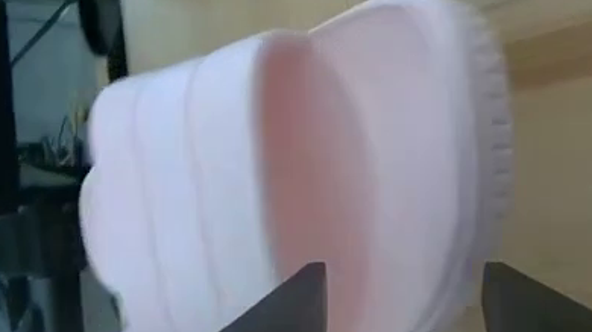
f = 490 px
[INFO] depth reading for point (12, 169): 34.4in
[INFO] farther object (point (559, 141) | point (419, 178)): point (559, 141)
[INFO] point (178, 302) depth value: 5.8in
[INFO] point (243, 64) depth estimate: 5.0in
